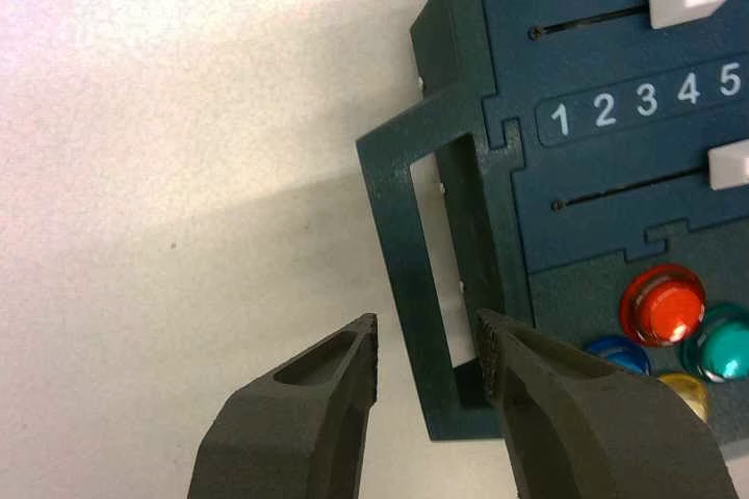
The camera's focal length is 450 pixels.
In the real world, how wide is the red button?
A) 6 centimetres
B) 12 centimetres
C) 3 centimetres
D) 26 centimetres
C
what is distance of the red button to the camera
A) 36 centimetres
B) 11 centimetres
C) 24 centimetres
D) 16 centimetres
D
